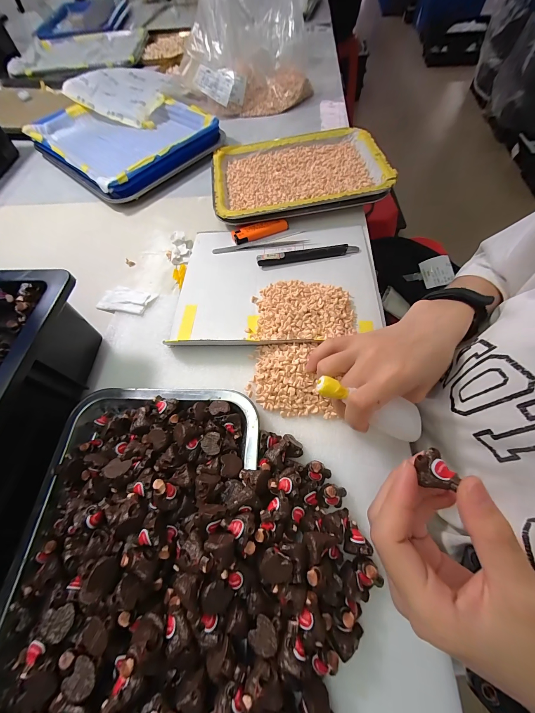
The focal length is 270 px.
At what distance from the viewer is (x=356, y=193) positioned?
0.371 meters

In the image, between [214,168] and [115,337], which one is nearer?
[115,337]

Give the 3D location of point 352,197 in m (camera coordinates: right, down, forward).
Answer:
(0.118, -0.220, 0.368)

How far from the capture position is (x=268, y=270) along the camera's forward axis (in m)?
0.350

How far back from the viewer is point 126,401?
0.874ft

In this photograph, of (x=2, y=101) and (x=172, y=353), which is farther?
(x=2, y=101)

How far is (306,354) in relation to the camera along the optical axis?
10.51 inches

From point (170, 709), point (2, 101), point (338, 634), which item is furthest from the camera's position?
point (2, 101)

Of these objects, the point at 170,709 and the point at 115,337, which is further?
the point at 115,337

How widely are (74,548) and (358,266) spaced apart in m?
0.404

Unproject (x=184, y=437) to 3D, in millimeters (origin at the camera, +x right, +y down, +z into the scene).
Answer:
(-70, 68, 226)

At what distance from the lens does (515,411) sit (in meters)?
0.173

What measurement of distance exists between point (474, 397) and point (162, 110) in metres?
0.729

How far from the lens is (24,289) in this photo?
250 mm

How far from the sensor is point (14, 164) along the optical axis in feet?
1.774

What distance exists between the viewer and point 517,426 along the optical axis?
171mm

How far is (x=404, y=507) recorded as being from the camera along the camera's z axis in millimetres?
142

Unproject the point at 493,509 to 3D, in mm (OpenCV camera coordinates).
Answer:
(109, 74, 129)

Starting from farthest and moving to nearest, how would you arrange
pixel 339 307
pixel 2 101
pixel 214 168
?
pixel 2 101
pixel 214 168
pixel 339 307

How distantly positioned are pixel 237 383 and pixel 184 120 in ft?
1.839

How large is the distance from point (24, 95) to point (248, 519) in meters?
1.078

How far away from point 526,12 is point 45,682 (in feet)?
9.834
